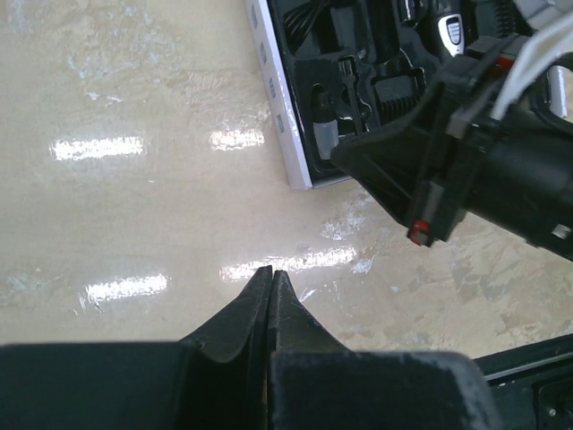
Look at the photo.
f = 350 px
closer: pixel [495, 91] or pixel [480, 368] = pixel [495, 91]
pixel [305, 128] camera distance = 28.2 centimeters
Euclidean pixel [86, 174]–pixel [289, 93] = 18.6 centimeters
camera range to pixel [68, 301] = 30.5 centimeters
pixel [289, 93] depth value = 27.3 centimeters
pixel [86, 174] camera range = 29.7 centimeters
